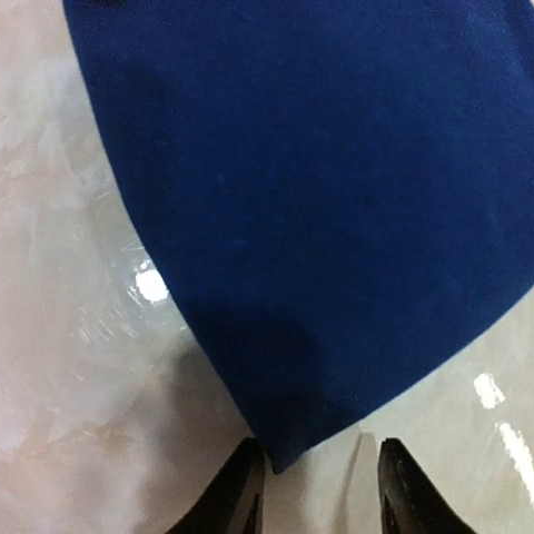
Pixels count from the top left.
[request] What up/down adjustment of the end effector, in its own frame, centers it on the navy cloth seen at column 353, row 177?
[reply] up: 2.4 in
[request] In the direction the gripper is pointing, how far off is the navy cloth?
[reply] approximately 2.2 in
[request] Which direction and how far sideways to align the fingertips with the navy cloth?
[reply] right: 0.4 in
